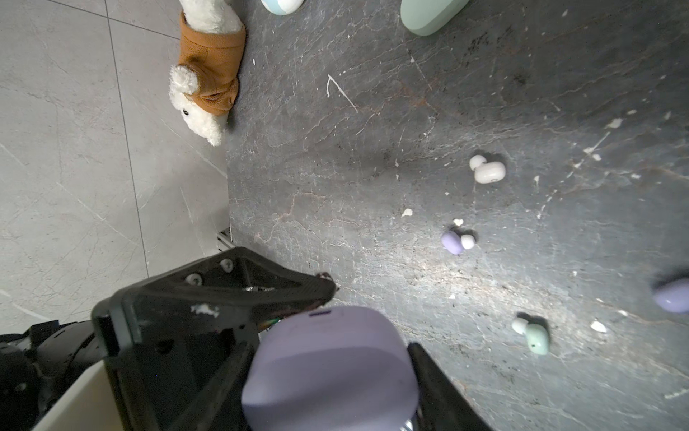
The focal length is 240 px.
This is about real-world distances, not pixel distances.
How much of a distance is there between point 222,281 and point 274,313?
52mm

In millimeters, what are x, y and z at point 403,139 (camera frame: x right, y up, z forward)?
(77, 76, 255)

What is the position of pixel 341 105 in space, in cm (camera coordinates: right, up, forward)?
(1.4, 13.2, 30.8)

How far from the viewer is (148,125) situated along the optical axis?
0.534 metres

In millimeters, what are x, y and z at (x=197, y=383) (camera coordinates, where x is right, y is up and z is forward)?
(-64, -76, 117)

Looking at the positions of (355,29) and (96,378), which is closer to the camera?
(96,378)

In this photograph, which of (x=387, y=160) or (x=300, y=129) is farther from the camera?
(x=300, y=129)

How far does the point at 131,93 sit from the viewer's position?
50.4 cm

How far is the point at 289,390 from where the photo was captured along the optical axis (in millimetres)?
71

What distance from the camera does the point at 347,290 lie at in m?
0.350

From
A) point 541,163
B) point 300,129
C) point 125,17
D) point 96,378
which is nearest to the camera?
point 96,378

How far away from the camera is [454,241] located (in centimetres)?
22.1

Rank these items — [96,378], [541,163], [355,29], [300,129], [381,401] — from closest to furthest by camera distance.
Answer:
[381,401]
[96,378]
[541,163]
[355,29]
[300,129]

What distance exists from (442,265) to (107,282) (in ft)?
2.294

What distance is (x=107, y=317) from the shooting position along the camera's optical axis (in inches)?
4.16

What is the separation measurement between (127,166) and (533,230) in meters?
0.700

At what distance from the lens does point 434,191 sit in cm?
24.1

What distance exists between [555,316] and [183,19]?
57.7 centimetres

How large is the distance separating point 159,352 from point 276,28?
0.428 metres

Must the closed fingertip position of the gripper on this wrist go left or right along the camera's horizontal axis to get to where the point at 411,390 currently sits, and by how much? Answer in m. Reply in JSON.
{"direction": "right", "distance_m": 0.027}

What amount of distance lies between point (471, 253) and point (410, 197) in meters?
0.077

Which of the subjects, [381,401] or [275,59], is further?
[275,59]

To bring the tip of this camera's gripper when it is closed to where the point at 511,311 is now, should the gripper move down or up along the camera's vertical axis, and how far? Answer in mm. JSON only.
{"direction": "down", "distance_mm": 27}

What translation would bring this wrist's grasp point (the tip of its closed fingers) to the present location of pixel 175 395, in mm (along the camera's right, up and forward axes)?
(-69, -26, 15)

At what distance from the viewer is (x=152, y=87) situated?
0.526 meters

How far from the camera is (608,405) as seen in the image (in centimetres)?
17.5

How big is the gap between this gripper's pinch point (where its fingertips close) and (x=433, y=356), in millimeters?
230
